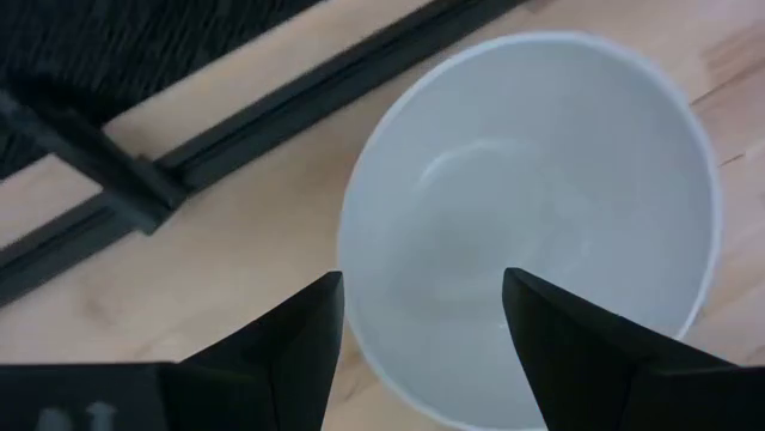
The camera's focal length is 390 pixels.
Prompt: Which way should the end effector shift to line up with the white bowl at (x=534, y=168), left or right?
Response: right

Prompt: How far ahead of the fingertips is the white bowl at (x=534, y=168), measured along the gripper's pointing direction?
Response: roughly 9.9cm

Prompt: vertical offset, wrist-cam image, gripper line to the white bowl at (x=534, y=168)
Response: up by 1.2cm

